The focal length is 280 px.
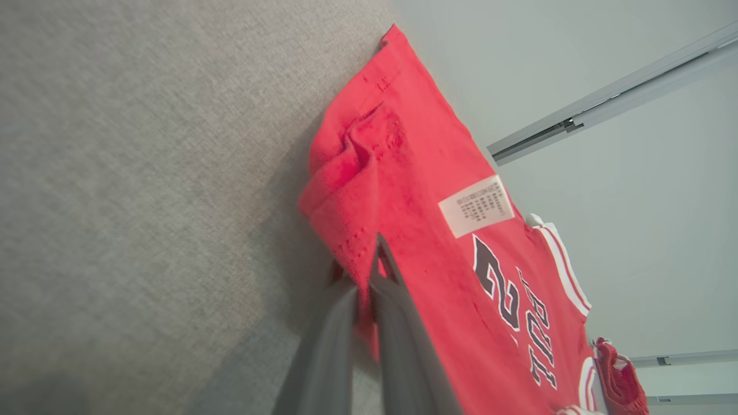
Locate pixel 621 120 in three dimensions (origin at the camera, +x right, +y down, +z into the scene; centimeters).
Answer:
(54.7, -17.3, 58.8)

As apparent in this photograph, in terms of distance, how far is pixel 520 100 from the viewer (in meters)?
0.63

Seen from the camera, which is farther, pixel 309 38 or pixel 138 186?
pixel 309 38

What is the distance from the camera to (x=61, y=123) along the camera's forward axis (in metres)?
0.07

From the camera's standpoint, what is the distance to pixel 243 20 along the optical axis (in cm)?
12.5

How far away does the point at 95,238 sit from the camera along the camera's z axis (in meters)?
0.07

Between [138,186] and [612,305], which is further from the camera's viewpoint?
[612,305]

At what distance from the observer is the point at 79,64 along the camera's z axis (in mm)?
76

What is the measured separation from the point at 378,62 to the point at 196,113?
0.12 meters

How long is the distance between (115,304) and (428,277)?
117 millimetres

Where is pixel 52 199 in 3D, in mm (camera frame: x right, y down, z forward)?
(-76, 0, 64)

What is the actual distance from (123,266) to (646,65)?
2.652 ft

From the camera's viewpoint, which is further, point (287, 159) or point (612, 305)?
point (612, 305)

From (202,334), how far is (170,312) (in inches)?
0.43

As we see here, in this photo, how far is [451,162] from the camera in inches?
8.46

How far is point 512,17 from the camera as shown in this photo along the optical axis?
1.769 feet

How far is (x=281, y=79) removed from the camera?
130 mm

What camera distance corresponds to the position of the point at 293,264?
104 mm

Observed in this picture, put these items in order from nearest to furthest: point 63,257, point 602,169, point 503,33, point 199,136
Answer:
1. point 63,257
2. point 199,136
3. point 503,33
4. point 602,169

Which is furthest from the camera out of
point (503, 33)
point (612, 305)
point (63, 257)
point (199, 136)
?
point (612, 305)

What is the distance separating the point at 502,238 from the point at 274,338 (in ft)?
0.70

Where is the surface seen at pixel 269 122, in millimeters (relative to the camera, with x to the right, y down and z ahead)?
(-40, -32, 115)

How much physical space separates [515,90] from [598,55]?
0.521 feet
